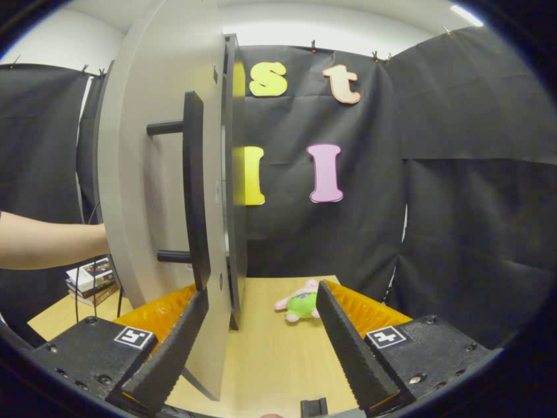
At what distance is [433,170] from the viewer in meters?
0.782

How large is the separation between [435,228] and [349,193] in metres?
0.489

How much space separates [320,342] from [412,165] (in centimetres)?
96.4

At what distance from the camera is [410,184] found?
0.932m

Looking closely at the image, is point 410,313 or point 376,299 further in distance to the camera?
point 376,299

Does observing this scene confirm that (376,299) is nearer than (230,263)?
No

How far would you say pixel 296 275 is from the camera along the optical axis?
1060 millimetres

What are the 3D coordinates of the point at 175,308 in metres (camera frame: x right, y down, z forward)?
(-0.060, 0.068, 0.102)

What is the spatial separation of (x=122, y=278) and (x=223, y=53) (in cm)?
56.7

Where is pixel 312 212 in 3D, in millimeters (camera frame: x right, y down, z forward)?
(163, 22, 1012)

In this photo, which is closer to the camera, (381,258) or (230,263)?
(230,263)

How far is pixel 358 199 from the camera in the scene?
99.2 centimetres

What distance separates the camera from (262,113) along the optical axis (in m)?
0.959

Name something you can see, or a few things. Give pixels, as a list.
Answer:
- pale grey cabinet door (146, 178)

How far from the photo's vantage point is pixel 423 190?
854mm

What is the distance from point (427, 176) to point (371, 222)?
15.51 inches

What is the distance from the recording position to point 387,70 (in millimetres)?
862

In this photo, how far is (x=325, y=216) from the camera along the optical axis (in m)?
1.012
